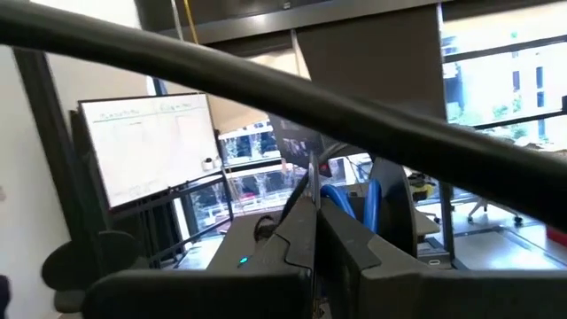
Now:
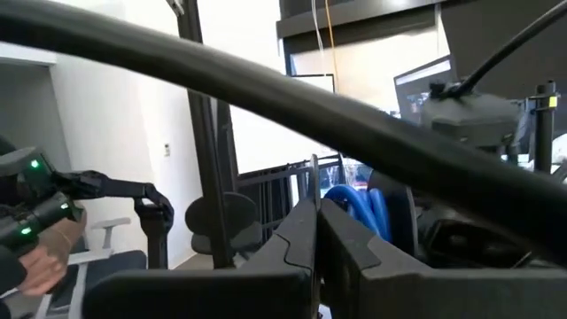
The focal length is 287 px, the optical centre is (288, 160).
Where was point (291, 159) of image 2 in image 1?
[172, 182]
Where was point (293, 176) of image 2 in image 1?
[177, 200]
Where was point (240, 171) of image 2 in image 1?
[112, 204]
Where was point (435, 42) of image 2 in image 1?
[295, 62]
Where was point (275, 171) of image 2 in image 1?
[156, 197]
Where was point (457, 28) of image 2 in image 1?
[310, 51]
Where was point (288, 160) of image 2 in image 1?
[169, 184]
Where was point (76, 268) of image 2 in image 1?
out of view
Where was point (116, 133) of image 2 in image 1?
out of view
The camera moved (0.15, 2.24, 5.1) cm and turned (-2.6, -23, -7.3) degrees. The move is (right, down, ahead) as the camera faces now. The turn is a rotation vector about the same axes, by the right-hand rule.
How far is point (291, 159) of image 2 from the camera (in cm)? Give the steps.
Same point in image 1: (172, 182)
Lens distortion: small
Corrected for the turn = (172, 182) rotated by (2.6, 23, 7.3) degrees = (292, 161)
Parallax in y = 161 - 159 = 2 px, too small to triangulate
Depth by eye: about 322.1 cm
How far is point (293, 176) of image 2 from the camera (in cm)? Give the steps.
Same point in image 1: (177, 200)
Lens distortion: small
Corrected for the turn = (177, 200) rotated by (2.6, 23, 7.3) degrees = (294, 178)
Parallax in y = 178 - 176 = 2 px, too small to triangulate
Depth by eye: about 332.5 cm
